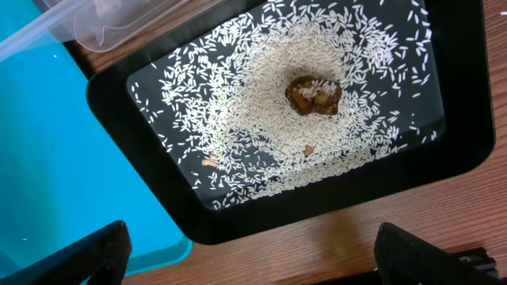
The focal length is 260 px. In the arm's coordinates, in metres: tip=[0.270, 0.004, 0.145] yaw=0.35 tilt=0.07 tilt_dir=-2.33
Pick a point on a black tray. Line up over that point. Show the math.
Black tray: pixel (467, 119)
Going straight down, the gripper lands at: (263, 106)
Offset right in the picture ≈ 0.163 m
Offset up in the picture ≈ -0.001 m
Picture right, in the arm's axes = (cos(yaw), sin(yaw)) = (cos(0.35), sin(0.35)) = (0.939, 0.343)
Picture up, in the arm's axes = (-sin(yaw), cos(yaw)) = (-0.343, 0.939)
Move = offset right × picture right + offset up × picture up = 0.163 × (0.939, 0.343) + (-0.001) × (-0.343, 0.939) = (0.153, 0.055) m
New position = tip + move = (0.270, 0.004) + (0.153, 0.055) = (0.423, 0.059) m
Length of the move = √(0.153² + 0.055²) = 0.163 m
Lined up to begin with (within 0.02 m)? 0.163 ≥ 0.02, so no
